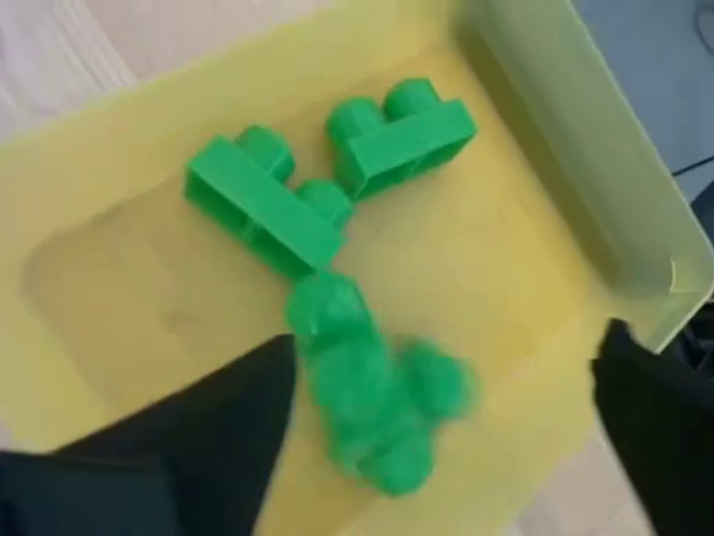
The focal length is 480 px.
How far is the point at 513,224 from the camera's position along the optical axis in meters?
0.246

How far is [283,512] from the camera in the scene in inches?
7.61

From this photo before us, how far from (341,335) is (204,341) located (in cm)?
5.9

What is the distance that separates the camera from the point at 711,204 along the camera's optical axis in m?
1.577

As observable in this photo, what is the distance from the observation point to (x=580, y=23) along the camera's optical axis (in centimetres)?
19.7

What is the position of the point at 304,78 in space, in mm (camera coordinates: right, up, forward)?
(-24, 87, 224)

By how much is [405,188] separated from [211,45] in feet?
0.343

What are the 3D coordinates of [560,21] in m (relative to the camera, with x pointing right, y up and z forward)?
(0.088, 0.107, 0.202)

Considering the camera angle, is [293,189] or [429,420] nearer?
[429,420]

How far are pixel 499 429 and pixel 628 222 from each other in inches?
4.84

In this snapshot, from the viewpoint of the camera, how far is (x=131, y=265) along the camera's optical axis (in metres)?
0.190

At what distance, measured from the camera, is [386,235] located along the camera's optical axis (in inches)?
8.80

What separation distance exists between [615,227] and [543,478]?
0.436ft

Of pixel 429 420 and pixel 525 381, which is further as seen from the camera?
pixel 525 381

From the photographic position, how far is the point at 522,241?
246mm

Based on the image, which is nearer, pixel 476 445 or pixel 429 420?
pixel 429 420

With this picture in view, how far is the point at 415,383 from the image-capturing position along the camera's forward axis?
19.6 cm

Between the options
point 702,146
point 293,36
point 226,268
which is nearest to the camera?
point 226,268

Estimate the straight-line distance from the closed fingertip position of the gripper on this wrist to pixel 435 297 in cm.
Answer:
12.0

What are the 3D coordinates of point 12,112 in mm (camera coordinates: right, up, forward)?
(-126, 57, 186)

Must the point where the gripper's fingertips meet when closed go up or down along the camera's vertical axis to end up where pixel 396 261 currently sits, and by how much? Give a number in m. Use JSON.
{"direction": "up", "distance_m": 0.022}

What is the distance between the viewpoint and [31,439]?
0.569 feet

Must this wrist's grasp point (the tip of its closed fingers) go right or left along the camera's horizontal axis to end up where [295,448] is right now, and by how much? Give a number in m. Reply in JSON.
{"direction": "left", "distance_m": 0.044}

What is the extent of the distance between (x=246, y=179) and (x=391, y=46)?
0.382ft

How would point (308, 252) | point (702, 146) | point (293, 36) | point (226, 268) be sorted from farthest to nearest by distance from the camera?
point (702, 146)
point (293, 36)
point (226, 268)
point (308, 252)

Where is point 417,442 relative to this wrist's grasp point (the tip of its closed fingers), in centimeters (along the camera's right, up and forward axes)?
(0.4, -4.8, 7.7)

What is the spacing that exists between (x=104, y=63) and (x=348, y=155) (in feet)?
0.339
